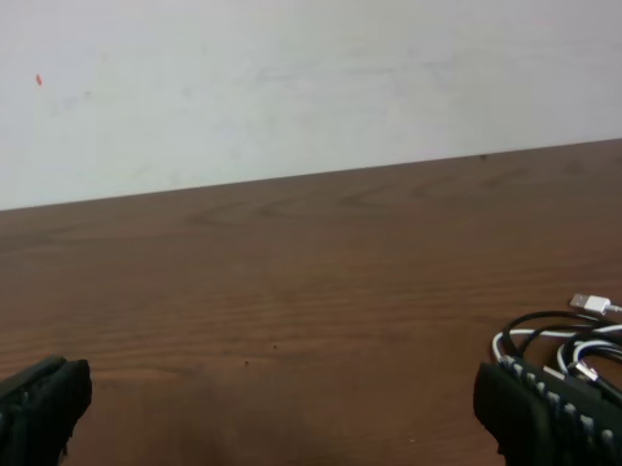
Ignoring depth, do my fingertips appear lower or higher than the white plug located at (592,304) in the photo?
In the photo, the fingertips appear lower than the white plug located at (592,304).

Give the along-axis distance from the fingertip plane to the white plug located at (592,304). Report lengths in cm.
Along the gripper's pointing direction, the white plug located at (592,304) lies ahead of the fingertips by 20.9cm.

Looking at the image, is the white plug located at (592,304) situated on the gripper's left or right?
Aligning the TCP with the white plug located at (592,304) requires a shift to the right.

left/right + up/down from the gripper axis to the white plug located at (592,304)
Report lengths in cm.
To center the white plug located at (592,304) on the tool axis, the gripper moves 25.0cm to the right and 12.9cm down.

